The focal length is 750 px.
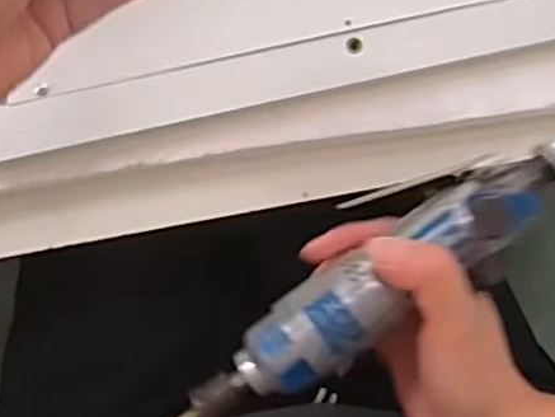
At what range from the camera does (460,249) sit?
32.6 cm

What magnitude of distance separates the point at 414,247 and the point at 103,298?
217mm

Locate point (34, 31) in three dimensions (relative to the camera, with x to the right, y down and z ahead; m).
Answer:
(-0.097, -0.071, 0.309)

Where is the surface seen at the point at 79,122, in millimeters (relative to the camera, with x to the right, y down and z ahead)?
(-108, -46, 417)

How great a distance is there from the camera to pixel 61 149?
1.385 feet

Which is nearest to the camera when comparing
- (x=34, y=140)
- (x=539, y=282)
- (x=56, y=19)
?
(x=56, y=19)

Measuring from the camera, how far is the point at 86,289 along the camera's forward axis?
1.525 feet

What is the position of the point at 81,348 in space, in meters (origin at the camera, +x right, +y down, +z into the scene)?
(-0.118, 0.085, 0.460)

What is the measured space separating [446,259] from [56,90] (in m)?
0.22

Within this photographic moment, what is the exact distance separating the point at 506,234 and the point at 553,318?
1.06 metres

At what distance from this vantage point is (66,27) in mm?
316

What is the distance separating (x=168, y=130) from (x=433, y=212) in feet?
0.54

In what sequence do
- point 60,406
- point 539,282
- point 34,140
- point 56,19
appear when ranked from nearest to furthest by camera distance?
1. point 56,19
2. point 34,140
3. point 60,406
4. point 539,282

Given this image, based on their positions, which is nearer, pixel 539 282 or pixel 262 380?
pixel 262 380

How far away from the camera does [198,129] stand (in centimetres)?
42.6

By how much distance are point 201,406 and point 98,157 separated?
156 millimetres

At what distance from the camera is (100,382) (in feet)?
1.49

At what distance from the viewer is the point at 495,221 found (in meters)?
0.33

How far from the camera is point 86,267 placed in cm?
46.6

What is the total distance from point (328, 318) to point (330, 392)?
0.12 metres

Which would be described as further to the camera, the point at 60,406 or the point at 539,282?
the point at 539,282

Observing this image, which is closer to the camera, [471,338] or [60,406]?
[471,338]

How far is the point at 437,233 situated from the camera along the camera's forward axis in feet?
1.09
